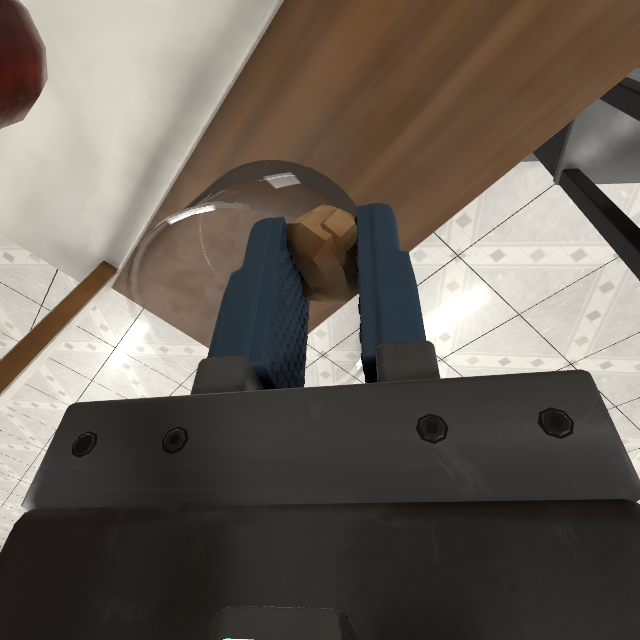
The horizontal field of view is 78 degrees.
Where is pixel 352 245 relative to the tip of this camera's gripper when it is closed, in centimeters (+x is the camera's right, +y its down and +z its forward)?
(0.6, 0.0, -2.2)

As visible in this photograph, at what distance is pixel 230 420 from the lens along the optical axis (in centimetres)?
6.9

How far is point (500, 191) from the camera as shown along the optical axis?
1.13 meters

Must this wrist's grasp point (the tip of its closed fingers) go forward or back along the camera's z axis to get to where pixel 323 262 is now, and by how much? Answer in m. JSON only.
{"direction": "back", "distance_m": 0.024}

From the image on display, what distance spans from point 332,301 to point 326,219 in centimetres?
2.9

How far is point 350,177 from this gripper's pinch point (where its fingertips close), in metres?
0.15

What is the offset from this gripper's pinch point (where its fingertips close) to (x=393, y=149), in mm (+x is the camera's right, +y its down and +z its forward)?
(42, -85, 115)

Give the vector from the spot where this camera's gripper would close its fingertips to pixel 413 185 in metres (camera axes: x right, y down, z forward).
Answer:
(0.058, -0.067, 0.128)

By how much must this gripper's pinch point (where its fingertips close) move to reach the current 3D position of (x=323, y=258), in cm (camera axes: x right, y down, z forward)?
(-0.2, 0.4, -2.5)

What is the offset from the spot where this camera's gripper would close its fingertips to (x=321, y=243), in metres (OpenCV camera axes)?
(-0.003, 0.000, -0.027)

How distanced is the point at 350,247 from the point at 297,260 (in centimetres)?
1.6

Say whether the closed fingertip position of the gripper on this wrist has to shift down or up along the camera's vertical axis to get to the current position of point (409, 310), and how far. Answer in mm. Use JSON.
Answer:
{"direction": "down", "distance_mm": 18}

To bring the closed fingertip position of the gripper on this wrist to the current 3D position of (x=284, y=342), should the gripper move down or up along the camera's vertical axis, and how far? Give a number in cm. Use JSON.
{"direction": "down", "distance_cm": 2.6}

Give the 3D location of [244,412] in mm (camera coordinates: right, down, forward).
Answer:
(-13, 16, 69)

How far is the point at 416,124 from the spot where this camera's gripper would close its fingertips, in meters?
0.15

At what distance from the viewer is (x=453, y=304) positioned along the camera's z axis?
55.41 inches

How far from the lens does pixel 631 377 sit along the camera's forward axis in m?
1.52

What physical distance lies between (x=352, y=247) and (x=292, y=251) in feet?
0.06

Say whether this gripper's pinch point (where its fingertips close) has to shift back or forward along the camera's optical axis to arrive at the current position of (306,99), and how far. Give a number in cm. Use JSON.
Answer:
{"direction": "forward", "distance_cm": 10.4}

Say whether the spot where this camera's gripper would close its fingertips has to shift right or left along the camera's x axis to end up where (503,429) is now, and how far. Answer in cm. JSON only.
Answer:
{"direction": "right", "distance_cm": 2.4}
